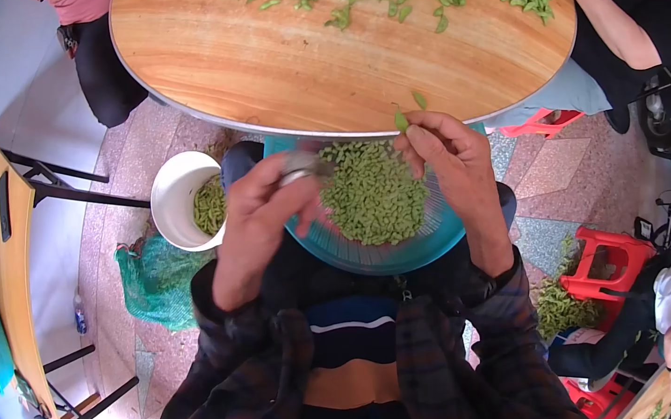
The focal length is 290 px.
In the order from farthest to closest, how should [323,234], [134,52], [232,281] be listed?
[323,234] → [134,52] → [232,281]

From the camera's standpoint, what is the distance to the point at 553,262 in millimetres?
1100

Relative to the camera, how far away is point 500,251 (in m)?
0.279

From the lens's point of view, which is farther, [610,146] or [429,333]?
[610,146]

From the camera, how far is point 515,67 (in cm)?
35.7

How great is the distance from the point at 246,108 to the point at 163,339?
1.299 metres

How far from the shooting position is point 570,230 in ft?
3.633

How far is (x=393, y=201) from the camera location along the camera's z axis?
58.2cm

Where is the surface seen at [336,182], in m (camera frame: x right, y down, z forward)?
(0.002, -0.059, 0.620)

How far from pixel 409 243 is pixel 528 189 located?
927 mm

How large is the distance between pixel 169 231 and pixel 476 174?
34.48 inches

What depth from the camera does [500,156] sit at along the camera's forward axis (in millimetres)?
1107

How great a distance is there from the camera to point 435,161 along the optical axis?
0.852 feet

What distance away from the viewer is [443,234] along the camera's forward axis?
55.5cm

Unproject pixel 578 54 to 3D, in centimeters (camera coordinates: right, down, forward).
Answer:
(66.5, -42.9, 49.0)

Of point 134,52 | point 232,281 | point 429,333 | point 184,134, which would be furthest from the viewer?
point 184,134

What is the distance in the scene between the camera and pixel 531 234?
110.3 centimetres

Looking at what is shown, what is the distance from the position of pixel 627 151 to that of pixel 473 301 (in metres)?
1.985

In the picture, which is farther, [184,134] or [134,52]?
[184,134]

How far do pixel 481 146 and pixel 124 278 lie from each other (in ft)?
4.183

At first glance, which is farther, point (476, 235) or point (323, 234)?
point (323, 234)

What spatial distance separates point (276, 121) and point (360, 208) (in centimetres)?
29.7

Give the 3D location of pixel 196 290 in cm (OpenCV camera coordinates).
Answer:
(-15.7, 9.2, 28.6)
